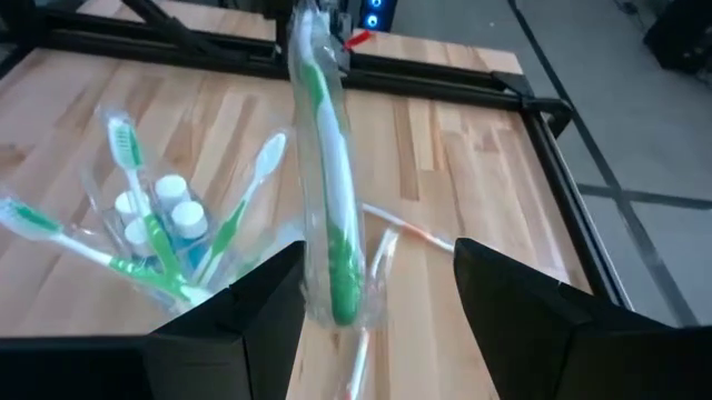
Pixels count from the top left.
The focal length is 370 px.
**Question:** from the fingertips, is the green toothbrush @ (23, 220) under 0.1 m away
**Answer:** no

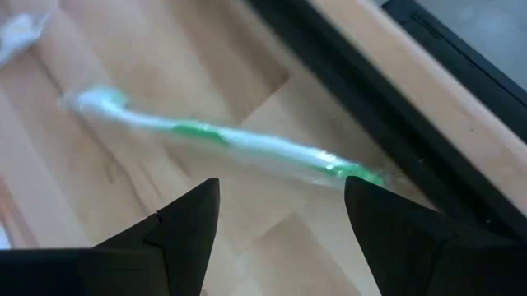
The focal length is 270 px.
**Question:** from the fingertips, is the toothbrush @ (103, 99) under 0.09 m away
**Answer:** no

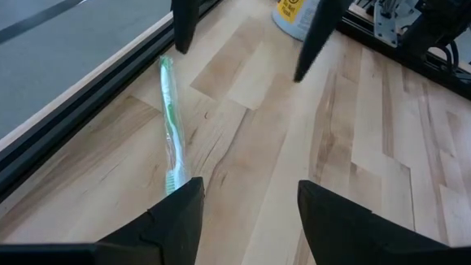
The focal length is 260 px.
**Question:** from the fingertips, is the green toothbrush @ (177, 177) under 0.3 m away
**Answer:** yes

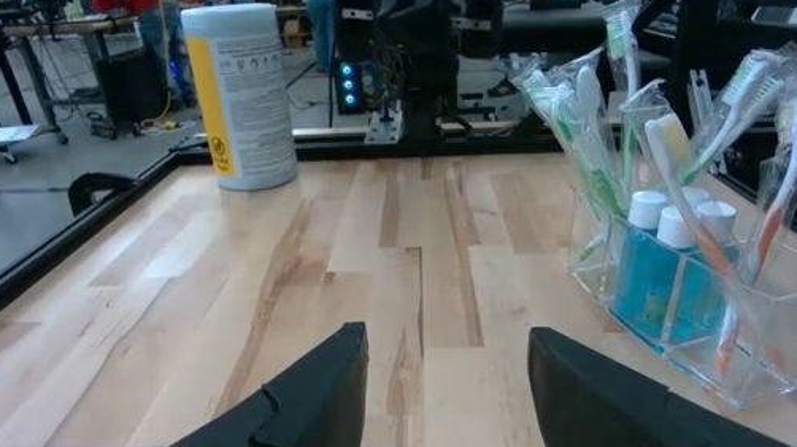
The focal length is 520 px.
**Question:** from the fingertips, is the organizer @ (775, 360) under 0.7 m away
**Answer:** yes

